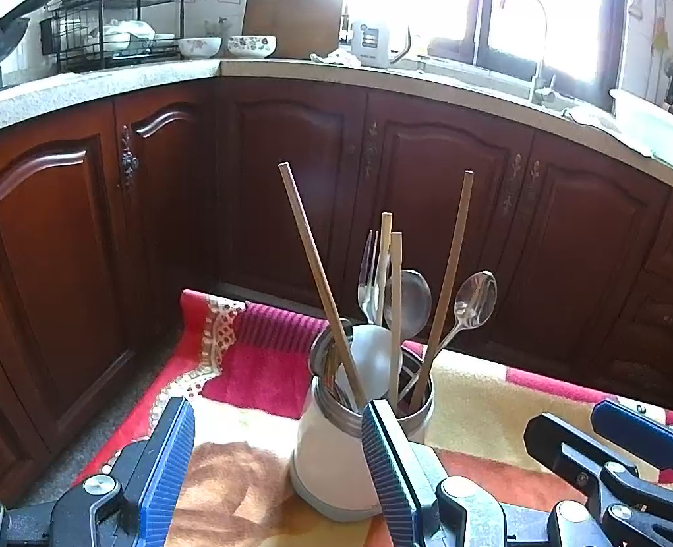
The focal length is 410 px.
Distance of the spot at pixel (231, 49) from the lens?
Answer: 1.15 m
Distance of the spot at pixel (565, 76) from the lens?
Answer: 1.22 m
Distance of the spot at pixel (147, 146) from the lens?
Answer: 0.80 m
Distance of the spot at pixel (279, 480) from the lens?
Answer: 0.32 m
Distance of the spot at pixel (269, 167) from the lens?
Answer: 1.07 m
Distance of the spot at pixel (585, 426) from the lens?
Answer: 0.36 m
